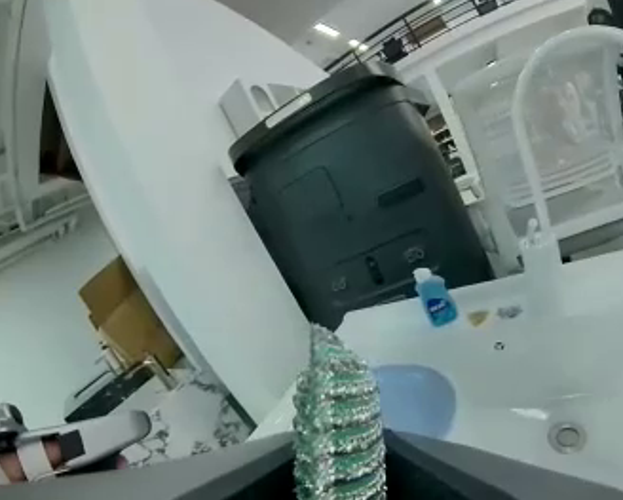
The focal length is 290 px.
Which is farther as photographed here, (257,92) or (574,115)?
(257,92)

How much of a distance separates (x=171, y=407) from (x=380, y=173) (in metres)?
0.878

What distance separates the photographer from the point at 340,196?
737mm

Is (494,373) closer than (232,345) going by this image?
Yes

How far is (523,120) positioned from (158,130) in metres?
0.759

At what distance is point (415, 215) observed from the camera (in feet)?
2.260

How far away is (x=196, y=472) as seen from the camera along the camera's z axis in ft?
0.206

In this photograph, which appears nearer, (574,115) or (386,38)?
(574,115)

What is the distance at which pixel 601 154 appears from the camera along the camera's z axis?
53.8 centimetres

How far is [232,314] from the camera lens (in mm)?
682

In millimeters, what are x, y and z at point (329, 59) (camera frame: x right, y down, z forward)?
(276, -3922, 5493)

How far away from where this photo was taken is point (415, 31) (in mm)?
4598

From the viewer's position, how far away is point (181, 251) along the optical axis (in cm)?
64.0

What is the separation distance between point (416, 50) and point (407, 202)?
5302 mm

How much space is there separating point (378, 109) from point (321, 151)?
174mm

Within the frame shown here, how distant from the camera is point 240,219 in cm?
78.5

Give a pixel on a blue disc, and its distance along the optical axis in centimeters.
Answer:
(413, 398), 37.1 centimeters

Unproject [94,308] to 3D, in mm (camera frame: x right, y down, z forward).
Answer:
(-1168, 276, 1353)
